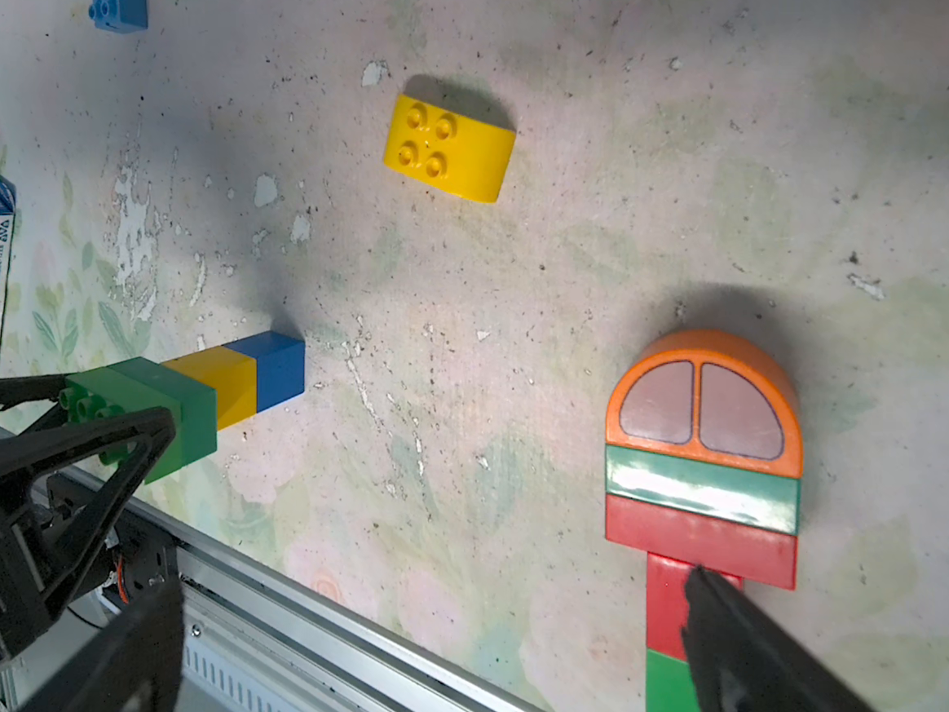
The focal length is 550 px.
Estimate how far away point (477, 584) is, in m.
0.293
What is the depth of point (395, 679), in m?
0.336
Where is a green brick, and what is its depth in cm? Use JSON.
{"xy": [748, 497], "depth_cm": 18.5}
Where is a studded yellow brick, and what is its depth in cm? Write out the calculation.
Position in the image: (448, 151)
Endpoints: (390, 131), (505, 171)
Span in pixels = sqrt((505 - 390)^2 + (171 - 131)^2) = 122 px
True span ≈ 5.7 cm
Depth = focal length * true span / span in pixels = 550 * 5.7 / 122 = 25.7 cm
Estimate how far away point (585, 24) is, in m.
0.225
